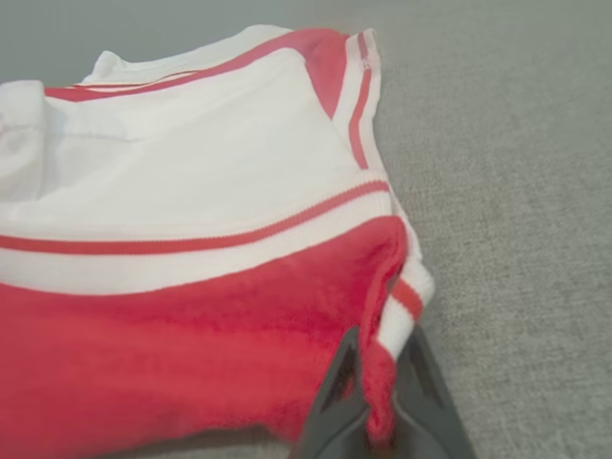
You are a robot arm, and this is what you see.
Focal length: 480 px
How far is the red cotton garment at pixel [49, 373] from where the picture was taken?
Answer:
around 4.4 inches
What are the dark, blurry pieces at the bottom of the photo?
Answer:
The gripper's fingers
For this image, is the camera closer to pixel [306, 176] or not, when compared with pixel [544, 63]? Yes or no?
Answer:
yes
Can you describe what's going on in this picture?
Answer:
A red and white garment with striped trim is spread out on a grey, fabric-like surface. At the bottom of the view, dark gripper fingers are at the garment's edge, where the cloth is bunched up and appears to be pinched.
